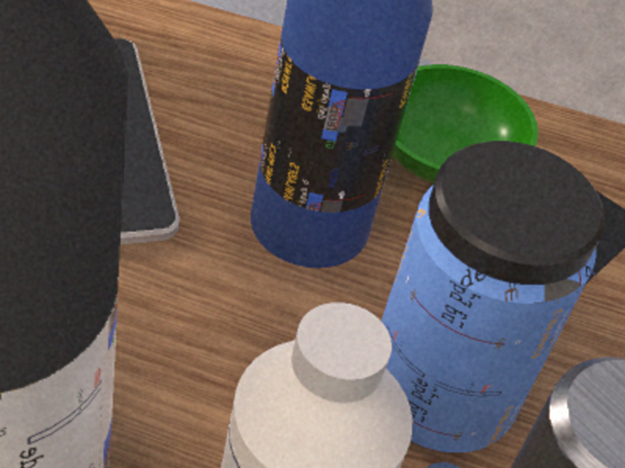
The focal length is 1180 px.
Guess how far the bottle at column 310, row 456 is from the lens. In inches, please. Roughly is fine. ~15 inches
How far is the surface at column 426, row 107 from me, looking through this camera, in inches? Roughly is fine. ~26 inches
distance the bottle at column 310, row 456 and the bowl at column 458, row 116
In inches, please. Roughly is fine. ~12 inches
Can you tell how far the surface at column 135, row 342 is from the camera, in inches? Roughly is fine. ~21 inches
Please tell me the depth of the bowl at column 458, row 116 as seen from the camera. In inches, please. Roughly is fine. ~26 inches
Estimate the extra distance from the camera to the surface at column 359, row 107 compared with the surface at column 608, row 420. In inches, please. Roughly is fine. ~5 inches
Estimate how far from the lens the surface at column 274, row 207 is. In inches, please. Roughly is fine. ~22 inches
Is it more than 40 inches from the camera to the surface at column 401, row 96? Write 1 for yes and 0 for no. 0
